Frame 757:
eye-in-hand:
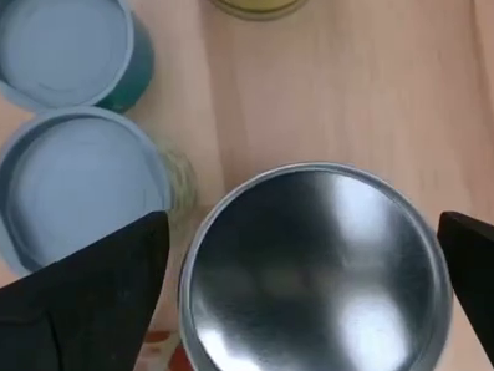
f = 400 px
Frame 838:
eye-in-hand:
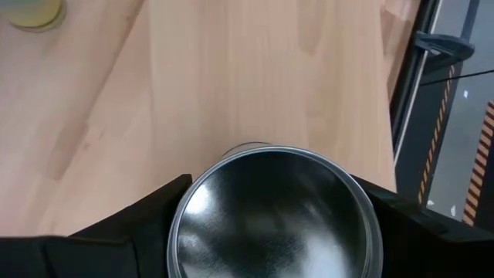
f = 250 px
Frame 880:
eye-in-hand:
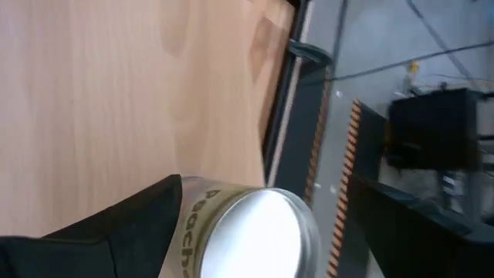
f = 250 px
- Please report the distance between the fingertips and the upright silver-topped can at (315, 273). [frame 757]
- About 13 millimeters from the upright silver-topped can at (315, 273).
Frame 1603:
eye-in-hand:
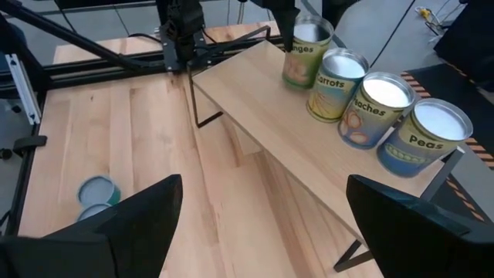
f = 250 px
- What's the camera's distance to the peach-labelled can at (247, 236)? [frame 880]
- The depth is 116 millimeters.
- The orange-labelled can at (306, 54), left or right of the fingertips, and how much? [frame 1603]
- Maybe 86 millimeters to the right.
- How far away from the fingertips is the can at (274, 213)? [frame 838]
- 23 millimeters away.
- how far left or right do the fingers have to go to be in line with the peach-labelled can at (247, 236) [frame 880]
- Just about 9 millimeters to the left.
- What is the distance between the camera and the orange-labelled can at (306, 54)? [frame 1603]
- Around 381 millimeters.
